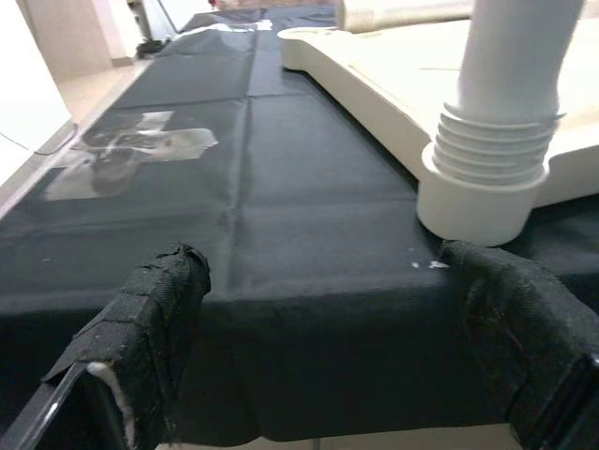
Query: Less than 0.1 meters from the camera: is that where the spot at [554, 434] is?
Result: yes
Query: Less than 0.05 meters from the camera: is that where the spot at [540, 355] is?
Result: no
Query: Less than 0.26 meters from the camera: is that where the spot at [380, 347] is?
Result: yes
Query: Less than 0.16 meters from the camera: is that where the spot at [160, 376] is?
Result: yes
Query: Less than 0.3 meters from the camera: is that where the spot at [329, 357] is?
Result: yes
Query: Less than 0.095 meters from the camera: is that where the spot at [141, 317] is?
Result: yes
